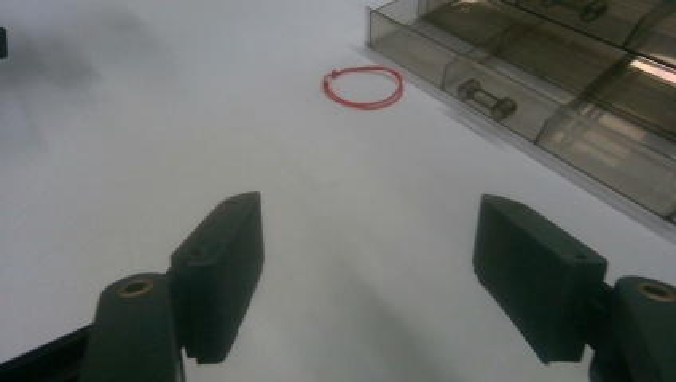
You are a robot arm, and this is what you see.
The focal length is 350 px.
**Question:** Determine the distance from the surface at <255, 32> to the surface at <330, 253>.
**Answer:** About 22.2 cm.

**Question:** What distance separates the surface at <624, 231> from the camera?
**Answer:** About 17.4 cm.

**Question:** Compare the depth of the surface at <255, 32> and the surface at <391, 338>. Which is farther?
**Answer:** The surface at <255, 32>.

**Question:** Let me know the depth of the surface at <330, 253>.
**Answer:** About 17.0 cm.

